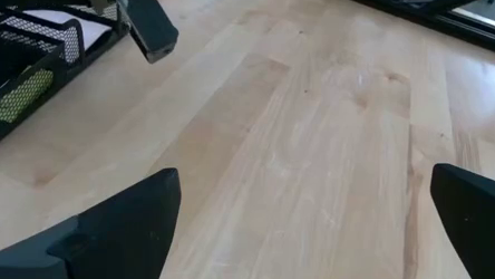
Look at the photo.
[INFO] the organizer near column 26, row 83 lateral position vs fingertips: left: 18.2 centimetres
